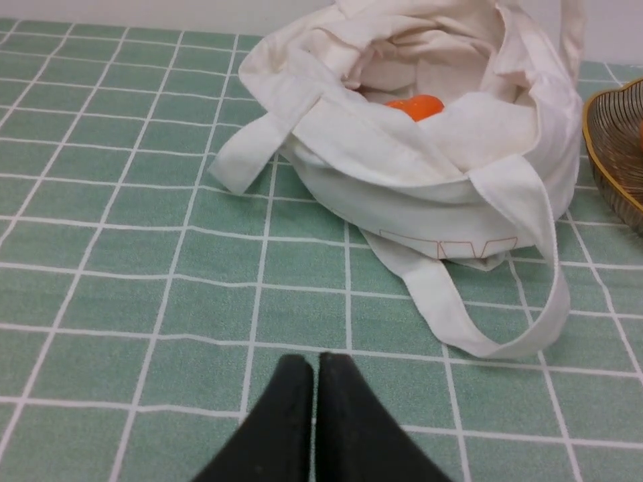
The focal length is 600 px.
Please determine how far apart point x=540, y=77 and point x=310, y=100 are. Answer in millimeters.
118 millimeters

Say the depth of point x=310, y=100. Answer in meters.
0.303 meters

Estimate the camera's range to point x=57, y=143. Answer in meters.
0.393 meters

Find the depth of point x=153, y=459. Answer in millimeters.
240 millimeters

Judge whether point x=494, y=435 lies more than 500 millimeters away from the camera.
No

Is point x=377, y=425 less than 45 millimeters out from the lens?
No

